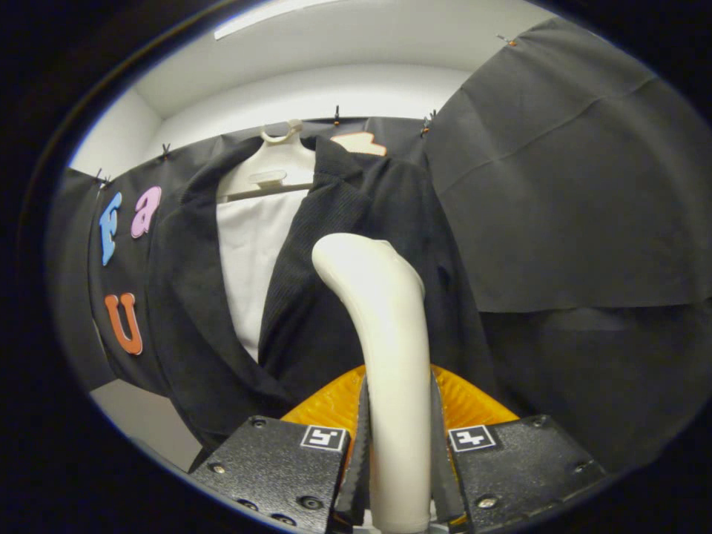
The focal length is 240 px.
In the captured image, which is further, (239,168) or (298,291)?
(239,168)

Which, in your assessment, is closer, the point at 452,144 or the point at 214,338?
the point at 214,338

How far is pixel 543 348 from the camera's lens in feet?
1.100

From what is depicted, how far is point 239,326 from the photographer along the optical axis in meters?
0.208

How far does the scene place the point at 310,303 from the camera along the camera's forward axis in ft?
0.706

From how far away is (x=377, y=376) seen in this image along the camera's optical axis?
10.7 cm

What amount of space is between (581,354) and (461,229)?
48.2 cm

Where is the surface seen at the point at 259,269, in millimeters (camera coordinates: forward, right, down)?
(227, -97, 3)

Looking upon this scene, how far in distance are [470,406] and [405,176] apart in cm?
28.5

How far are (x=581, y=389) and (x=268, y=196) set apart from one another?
606mm

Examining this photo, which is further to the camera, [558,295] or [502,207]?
[502,207]

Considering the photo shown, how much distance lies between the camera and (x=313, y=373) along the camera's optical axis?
0.201 meters

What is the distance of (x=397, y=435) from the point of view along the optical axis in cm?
8.1

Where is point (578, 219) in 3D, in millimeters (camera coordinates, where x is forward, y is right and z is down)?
(255, 357, -97)

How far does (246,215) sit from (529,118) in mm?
552

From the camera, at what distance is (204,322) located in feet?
0.604

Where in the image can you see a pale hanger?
(272,167)

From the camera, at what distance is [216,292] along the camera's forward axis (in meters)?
0.201
